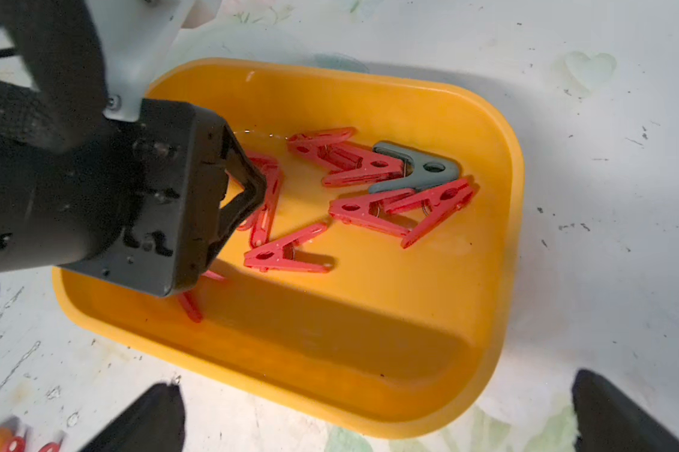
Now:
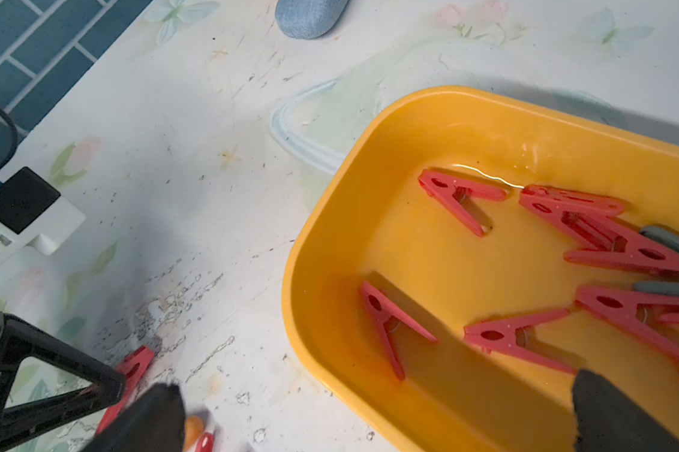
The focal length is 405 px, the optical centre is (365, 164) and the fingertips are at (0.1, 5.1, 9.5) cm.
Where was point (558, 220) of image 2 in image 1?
[314, 156]
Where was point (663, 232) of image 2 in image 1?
[387, 146]
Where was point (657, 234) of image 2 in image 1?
[383, 148]
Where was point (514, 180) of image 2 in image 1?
[283, 133]
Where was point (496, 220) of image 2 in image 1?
[270, 168]
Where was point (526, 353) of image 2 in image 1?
[293, 264]
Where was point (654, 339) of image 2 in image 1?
[383, 226]
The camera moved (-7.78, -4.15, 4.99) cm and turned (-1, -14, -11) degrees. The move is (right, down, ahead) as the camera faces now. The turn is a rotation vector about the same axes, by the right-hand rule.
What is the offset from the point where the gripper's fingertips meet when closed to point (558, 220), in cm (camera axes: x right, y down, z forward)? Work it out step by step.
Same point in image 1: (314, 156)
Lens distortion: small
Corrected for the turn = (314, 156) rotated by (1, 14, 11) degrees = (416, 149)
Shift in x = 416 - 558 = -142 px
Pixels from centre = 416 - 365 = 51 px
Depth = (focal length * move right - pixels from centre * move ahead) / shift = (405 * (-7.78) - 51 * 4.99) / (-142) = (-3150.9 - 254.49) / (-142) = -3405.39 / (-142) = 24.0 cm
Right of the camera ~ 11.4 cm
Down from the camera ~ 3.1 cm
From the fingertips = (right, down, depth) - fingertips = (11.4, 3.1, 24.0) - (0.1, 5.1, 9.5) = (11.3, -2.0, 14.5) cm
If I closed now, would that point be between the fingertips? no
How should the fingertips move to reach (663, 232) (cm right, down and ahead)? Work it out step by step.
Same point in image 1: (387, 146)
Lens distortion: small
Corrected for the turn = (387, 146) rotated by (1, 14, 11) degrees = (493, 152)
Shift in x = 493 - 663 = -170 px
Pixels from centre = 493 - 365 = 128 px
Depth = (focal length * move right - pixels from centre * move ahead) / shift = (405 * (-7.78) - 128 * 4.99) / (-170) = (-3150.9 - 638.72) / (-170) = -3789.62 / (-170) = 22.3 cm
Right of the camera ~ 16.4 cm
Down from the camera ~ 3.5 cm
From the fingertips = (right, down, depth) - fingertips = (16.4, 3.5, 22.3) - (0.1, 5.1, 9.5) = (16.3, -1.6, 12.8) cm
If I closed now, would that point be between the fingertips? no
